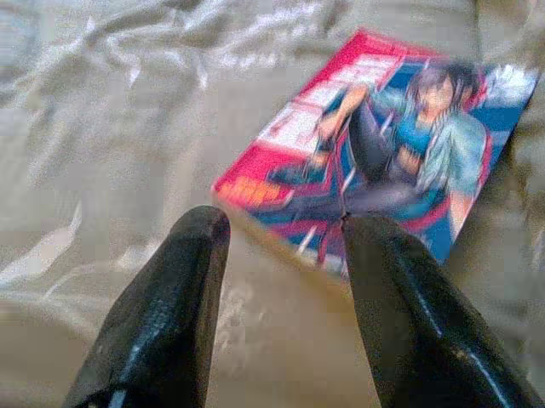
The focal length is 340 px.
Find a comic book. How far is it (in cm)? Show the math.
Position in the image: (398, 131)
Endpoints: (291, 100), (476, 196)
Span in the image = √((476 − 291)² + (196 − 100)²) = 208 px
Actual span ≈ 12.0 cm
Distance = focal length × actual span / span in the image = 340 × 12.0 / 208 = 19.6 cm
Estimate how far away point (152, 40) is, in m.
0.24
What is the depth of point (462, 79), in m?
0.21
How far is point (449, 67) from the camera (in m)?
0.22
